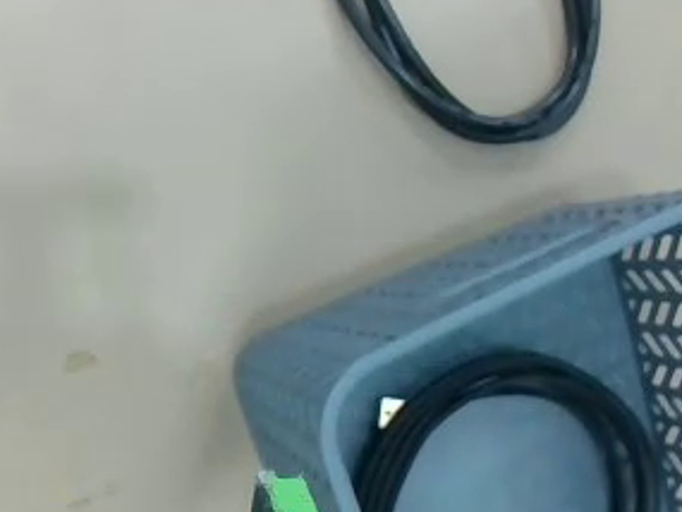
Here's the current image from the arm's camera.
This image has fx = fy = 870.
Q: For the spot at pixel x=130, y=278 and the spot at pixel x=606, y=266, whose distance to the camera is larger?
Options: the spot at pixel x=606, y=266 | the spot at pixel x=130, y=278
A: the spot at pixel x=606, y=266
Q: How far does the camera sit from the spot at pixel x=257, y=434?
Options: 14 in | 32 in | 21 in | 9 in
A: 14 in
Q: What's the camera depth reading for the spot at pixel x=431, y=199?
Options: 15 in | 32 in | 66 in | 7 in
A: 15 in
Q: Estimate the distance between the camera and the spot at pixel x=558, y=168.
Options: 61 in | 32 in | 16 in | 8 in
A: 16 in
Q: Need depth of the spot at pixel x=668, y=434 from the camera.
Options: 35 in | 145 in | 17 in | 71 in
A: 17 in
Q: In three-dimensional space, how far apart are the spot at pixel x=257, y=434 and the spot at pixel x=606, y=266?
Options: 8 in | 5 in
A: 8 in
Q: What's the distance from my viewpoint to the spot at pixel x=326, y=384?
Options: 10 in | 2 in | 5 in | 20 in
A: 10 in
